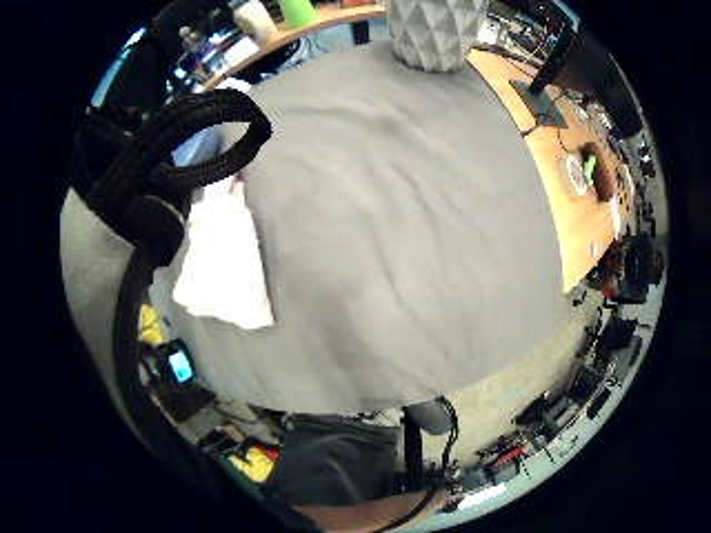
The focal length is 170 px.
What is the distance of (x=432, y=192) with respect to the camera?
244 mm

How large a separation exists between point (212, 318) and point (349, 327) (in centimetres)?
29.7

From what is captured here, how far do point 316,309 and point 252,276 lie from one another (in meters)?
0.113

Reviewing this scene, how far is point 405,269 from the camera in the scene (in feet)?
0.814

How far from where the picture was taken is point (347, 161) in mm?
260

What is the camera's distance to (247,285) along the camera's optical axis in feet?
0.755

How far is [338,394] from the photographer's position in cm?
24.4

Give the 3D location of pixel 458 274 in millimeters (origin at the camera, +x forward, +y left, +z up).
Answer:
(237, -153, -48)

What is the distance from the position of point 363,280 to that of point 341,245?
2.50 inches

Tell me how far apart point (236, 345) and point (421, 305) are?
0.358 meters

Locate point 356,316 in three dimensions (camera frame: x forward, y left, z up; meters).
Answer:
(0.253, 0.004, -0.114)

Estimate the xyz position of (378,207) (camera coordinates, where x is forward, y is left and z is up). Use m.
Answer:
(0.256, -0.030, 0.054)

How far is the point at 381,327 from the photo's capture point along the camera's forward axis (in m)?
0.248

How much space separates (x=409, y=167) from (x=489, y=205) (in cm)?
14.6

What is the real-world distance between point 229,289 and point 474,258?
383 mm

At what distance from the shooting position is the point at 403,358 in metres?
0.242

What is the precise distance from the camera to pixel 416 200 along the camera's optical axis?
24.8cm

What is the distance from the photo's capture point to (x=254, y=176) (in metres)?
0.278
